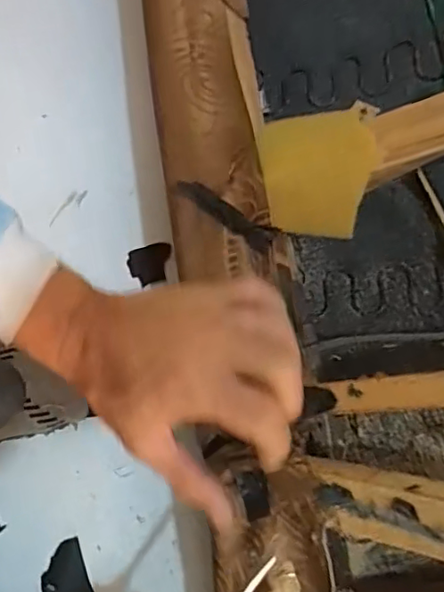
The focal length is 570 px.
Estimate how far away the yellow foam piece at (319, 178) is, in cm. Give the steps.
Edges: (334, 110), (333, 238)
Actual span: about 8.3 cm
Span in the image = sqrt((334 - 333)^2 + (238 - 110)^2) = 128 px
Distance = focal length * actual span / span in the image = 570 * 8.3 / 128 = 37.0 cm
